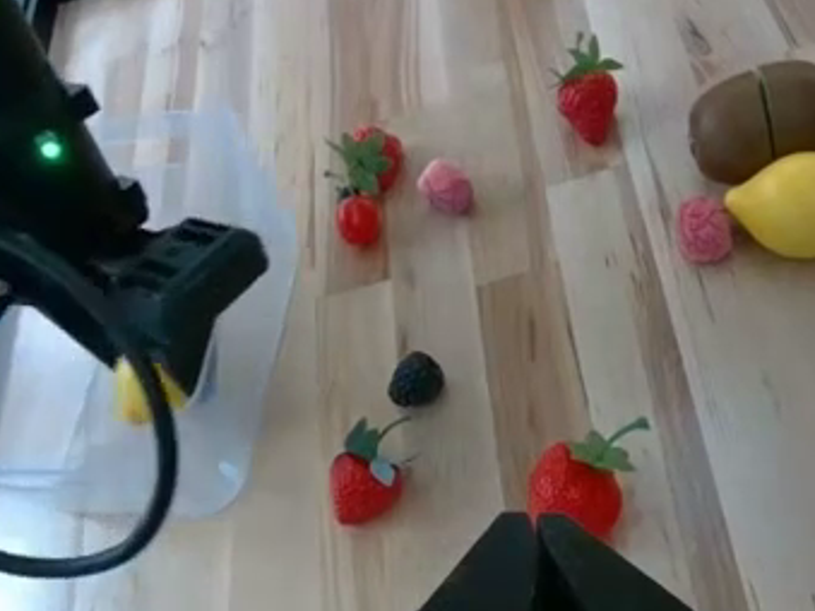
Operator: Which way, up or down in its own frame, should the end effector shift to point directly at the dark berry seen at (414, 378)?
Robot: It's down.
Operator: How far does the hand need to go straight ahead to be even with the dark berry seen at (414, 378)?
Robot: About 0.238 m, forward only.
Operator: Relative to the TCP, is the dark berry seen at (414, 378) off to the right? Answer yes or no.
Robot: no
